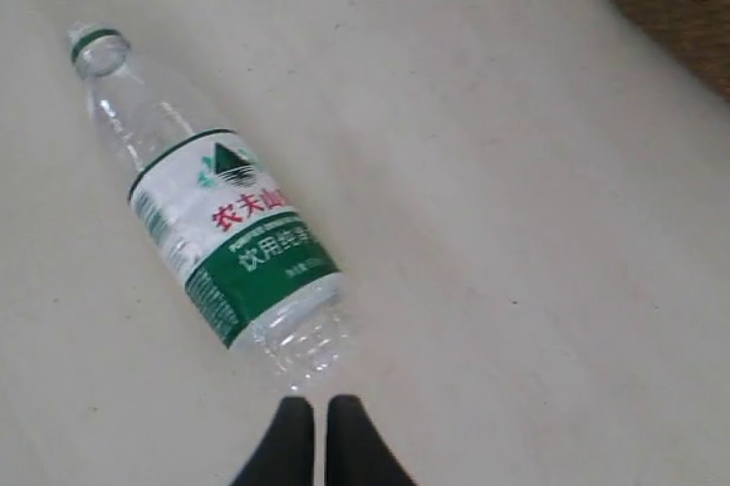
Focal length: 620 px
Describe the move, relative to the hand, that would put the fingertips at the wicker basket seen at 680,27. Right 184 mm, up 79 mm, forward 239 mm.
